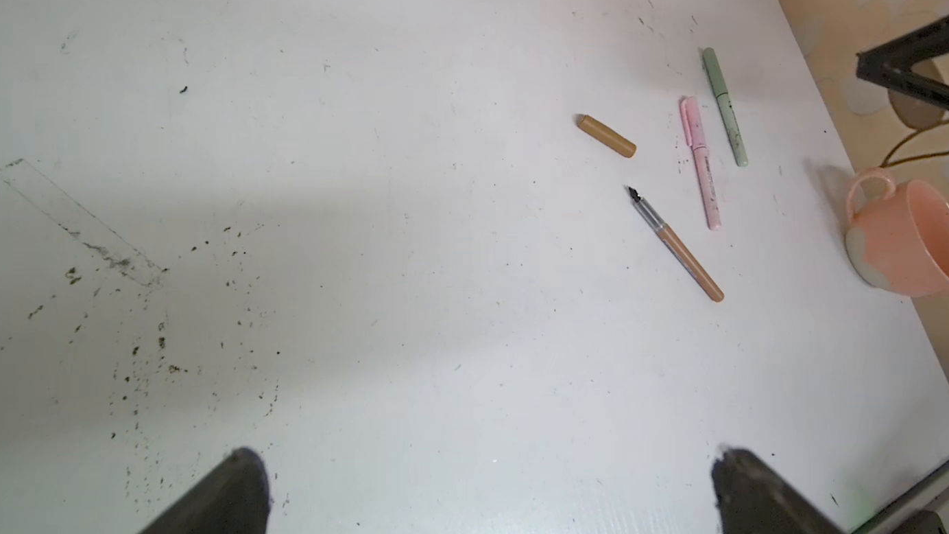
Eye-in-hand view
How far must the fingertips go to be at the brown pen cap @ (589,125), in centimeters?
It measures 34.1cm.
